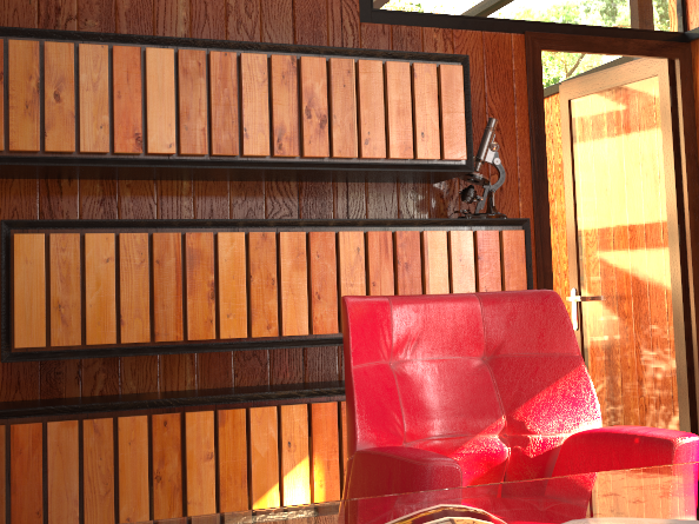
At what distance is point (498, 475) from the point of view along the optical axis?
8.04 feet

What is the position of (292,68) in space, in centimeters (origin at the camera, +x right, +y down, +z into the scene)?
(-17, -59, 317)

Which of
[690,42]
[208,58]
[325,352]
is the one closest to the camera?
[208,58]

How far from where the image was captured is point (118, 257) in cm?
300

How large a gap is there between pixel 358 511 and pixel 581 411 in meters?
0.99

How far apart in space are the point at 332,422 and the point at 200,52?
46.0 inches

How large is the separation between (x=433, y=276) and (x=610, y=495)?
5.81 ft

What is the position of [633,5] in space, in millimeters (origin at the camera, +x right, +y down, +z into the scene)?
(1116, -1007, 4026)

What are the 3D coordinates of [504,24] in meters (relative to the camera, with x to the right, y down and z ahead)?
(0.57, -0.88, 3.81)

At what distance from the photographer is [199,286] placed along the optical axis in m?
3.04

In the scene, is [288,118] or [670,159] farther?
[670,159]

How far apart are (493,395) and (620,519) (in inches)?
47.0

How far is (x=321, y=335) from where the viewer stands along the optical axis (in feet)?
10.5

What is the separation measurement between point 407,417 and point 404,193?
139 cm

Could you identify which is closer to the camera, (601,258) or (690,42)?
(690,42)

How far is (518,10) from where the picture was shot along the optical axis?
12.6 ft

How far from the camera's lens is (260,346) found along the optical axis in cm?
312

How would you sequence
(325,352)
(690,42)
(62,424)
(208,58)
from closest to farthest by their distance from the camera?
(62,424), (208,58), (325,352), (690,42)

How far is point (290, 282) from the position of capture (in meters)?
3.14

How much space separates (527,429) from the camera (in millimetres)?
2399

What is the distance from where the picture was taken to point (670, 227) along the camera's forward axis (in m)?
4.12

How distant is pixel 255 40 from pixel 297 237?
0.75m

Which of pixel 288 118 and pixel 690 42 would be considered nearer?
pixel 288 118
